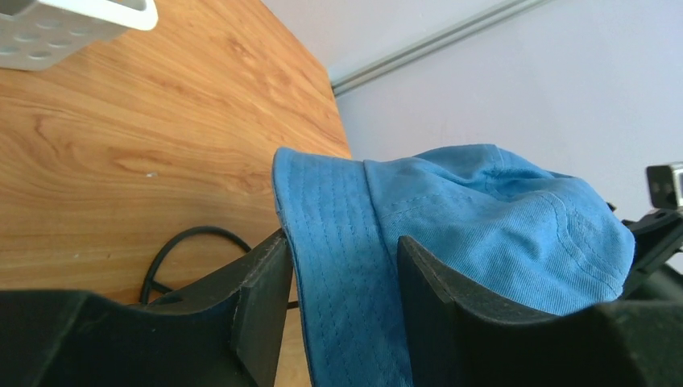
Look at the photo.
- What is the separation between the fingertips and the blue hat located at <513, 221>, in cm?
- Around 7.3 cm to the blue hat located at <513, 221>.
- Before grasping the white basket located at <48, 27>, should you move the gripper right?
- No
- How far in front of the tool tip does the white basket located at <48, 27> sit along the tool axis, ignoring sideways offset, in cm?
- 7.6 cm from the fingertips.
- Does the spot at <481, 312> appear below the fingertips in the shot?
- Yes.
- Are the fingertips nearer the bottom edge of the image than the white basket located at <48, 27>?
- Yes.
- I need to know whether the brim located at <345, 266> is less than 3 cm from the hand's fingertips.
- Yes
